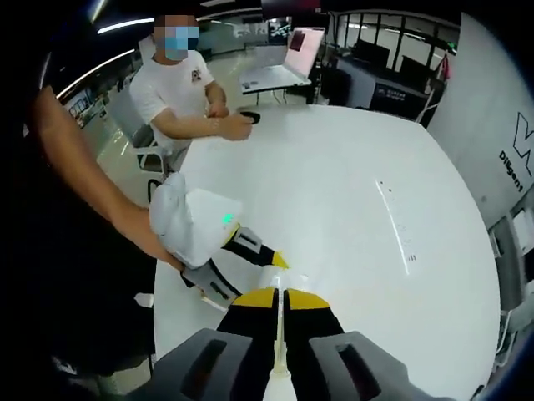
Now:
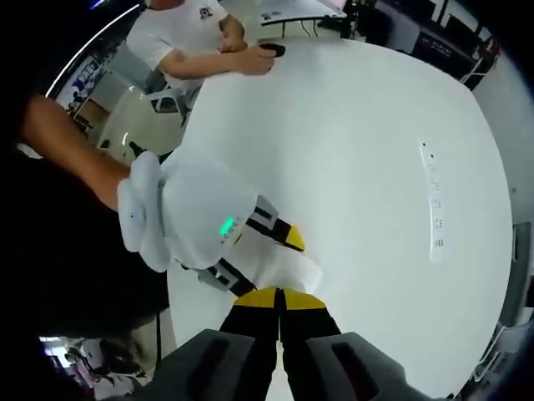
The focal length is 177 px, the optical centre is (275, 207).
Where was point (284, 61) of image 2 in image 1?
[259, 126]
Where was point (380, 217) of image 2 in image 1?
[351, 246]
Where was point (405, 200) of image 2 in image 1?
[371, 229]
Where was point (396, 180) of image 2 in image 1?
[360, 214]
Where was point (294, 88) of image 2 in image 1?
[268, 150]
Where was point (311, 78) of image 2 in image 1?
[282, 141]
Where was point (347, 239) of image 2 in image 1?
[324, 268]
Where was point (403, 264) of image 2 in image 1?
[382, 281]
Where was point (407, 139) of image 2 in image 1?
[366, 179]
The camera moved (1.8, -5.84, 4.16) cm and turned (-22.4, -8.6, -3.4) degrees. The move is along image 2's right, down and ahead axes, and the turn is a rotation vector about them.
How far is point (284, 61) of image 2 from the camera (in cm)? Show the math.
Match in image 1: (259, 126)
Lens distortion: too large to triangulate
Estimated depth ≈ 38.5 cm
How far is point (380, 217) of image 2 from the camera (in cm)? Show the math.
Match in image 1: (351, 246)
Lens distortion: too large to triangulate
Estimated depth ≈ 28.5 cm
